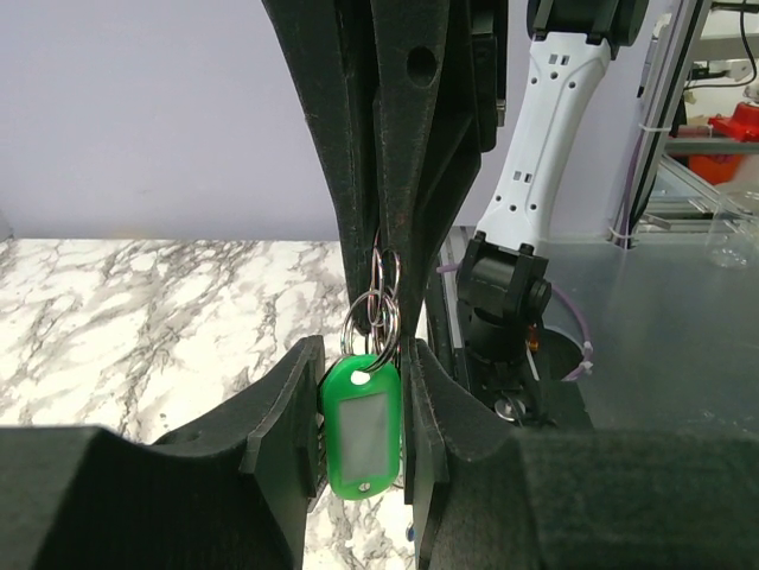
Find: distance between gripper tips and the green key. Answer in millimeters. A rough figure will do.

24

